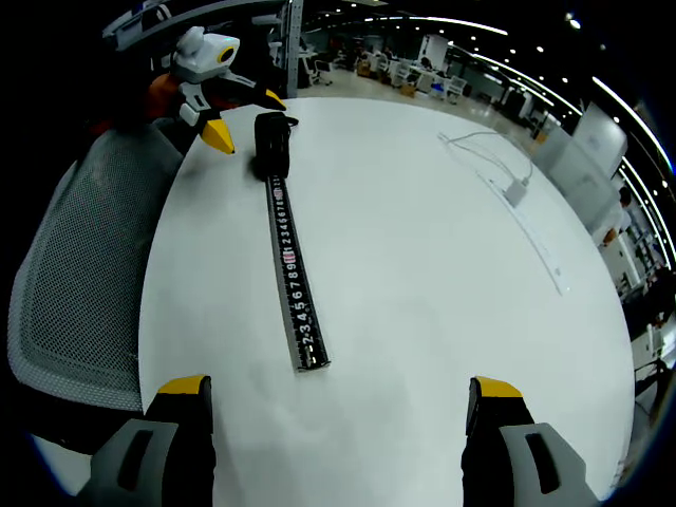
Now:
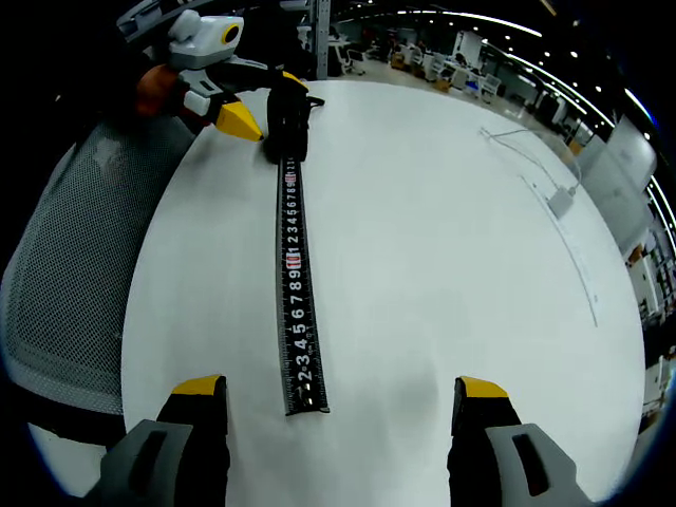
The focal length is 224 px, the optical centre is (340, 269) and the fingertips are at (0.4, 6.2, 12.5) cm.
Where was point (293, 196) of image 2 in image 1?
[282, 208]
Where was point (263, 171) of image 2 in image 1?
[253, 187]
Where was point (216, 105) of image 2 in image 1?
[203, 119]
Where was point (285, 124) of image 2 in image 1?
[272, 148]
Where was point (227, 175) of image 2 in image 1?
[221, 189]
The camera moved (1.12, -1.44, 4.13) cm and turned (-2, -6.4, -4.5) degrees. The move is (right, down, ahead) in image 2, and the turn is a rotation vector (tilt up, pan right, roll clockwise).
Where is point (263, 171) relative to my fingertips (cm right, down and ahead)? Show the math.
Match in image 1: (253, 187)
Lens distortion: too large to triangulate
Depth by eye ~ 21.4 cm
Right of the camera ~ -8.3 cm
Down from the camera ~ -10.5 cm
Offset = (right, down, depth) - fingertips = (-8.3, -10.5, 21.4) - (0.4, 6.2, 12.5) = (-8.7, -16.7, 8.9) cm
Would the fingertips close on that exact spot? no
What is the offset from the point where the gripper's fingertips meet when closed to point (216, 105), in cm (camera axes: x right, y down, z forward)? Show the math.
Match in image 1: (203, 119)
Lens distortion: too large to triangulate
Depth by eye ~ 13.3 cm
Right of the camera ~ -10.9 cm
Down from the camera ~ -14.4 cm
Offset = (right, down, depth) - fingertips = (-10.9, -14.4, 13.3) - (0.4, 6.2, 12.5) = (-11.3, -20.6, 0.8) cm
Would the fingertips close on that exact spot? no
